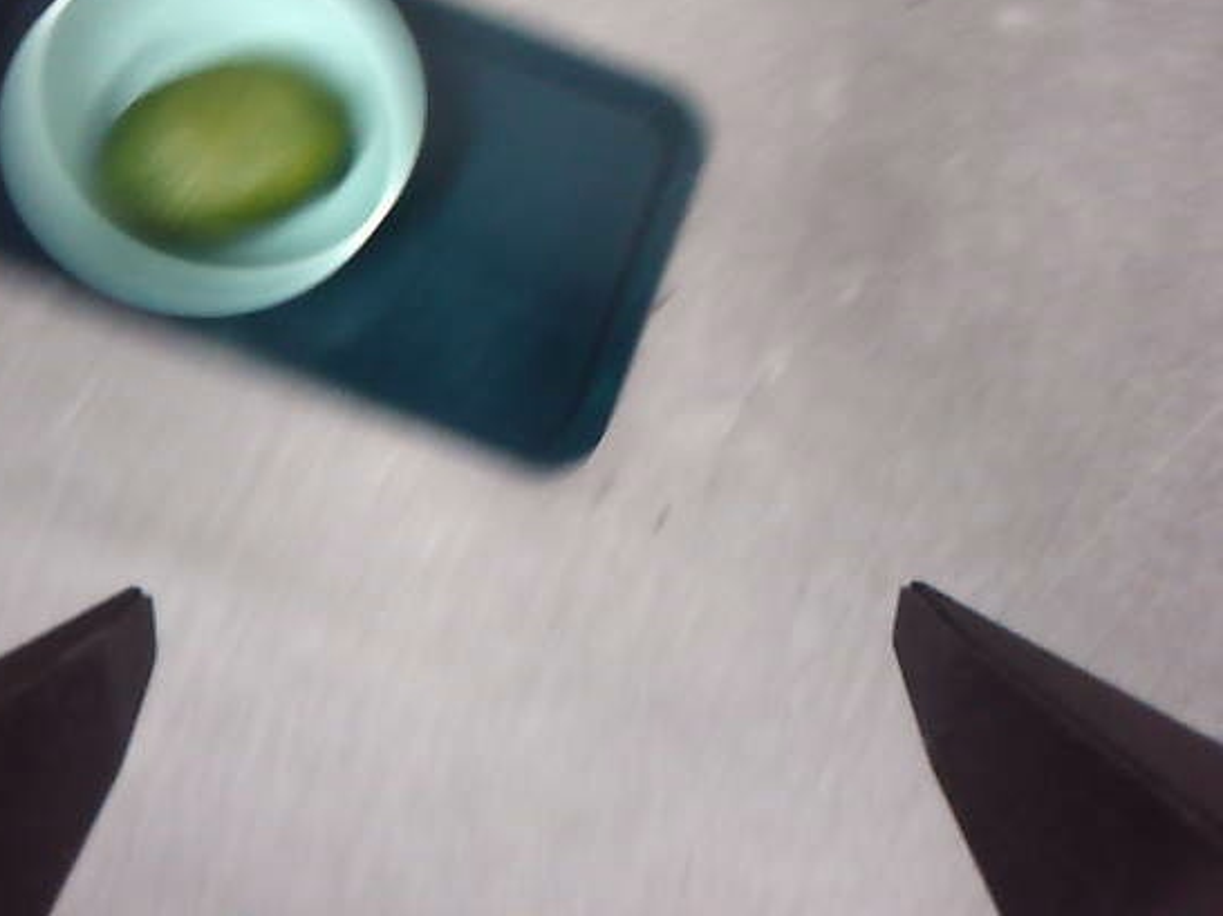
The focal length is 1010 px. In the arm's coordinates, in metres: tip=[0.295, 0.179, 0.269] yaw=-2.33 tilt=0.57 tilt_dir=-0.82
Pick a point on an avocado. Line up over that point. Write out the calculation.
Avocado: at (222, 148)
Going straight down, the gripper lands at: (492, 593)
Gap right in the picture ≈ -0.088 m
Gap up in the picture ≈ 0.136 m
Picture right, in the arm's axes = (cos(yaw), sin(yaw)) = (cos(-2.33), sin(-2.33)) = (-0.688, -0.725)
Picture up, in the arm's axes = (-sin(yaw), cos(yaw)) = (0.725, -0.688)
Move = gap right * picture right + gap up * picture up = -0.088 * (-0.688, -0.725) + 0.136 * (0.725, -0.688) = (0.159, -0.030) m
New position = tip + move = (0.295, 0.179) + (0.159, -0.030) = (0.454, 0.149) m
Length of the move = sqrt(0.159^2 + (-0.030)^2) = 0.162 m
Lined up already (within 0.02 m)? 0.162 >= 0.02, so no
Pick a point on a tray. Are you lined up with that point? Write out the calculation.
Tray: at (527, 269)
Going straight down, the gripper lands at: (492, 593)
Gap right in the picture ≈ 0.012 m
Gap up in the picture ≈ 0.119 m
Picture right, in the arm's axes = (cos(yaw), sin(yaw)) = (cos(-2.33), sin(-2.33)) = (-0.688, -0.725)
Picture up, in the arm's axes = (-sin(yaw), cos(yaw)) = (0.725, -0.688)
Move = gap right * picture right + gap up * picture up = 0.012 * (-0.688, -0.725) + 0.119 * (0.725, -0.688) = (0.078, -0.091) m
New position = tip + move = (0.295, 0.179) + (0.078, -0.091) = (0.373, 0.088) m
Length of the move = sqrt(0.078^2 + (-0.091)^2) = 0.120 m
Lined up (within 0.02 m)? 0.120 >= 0.02, so no
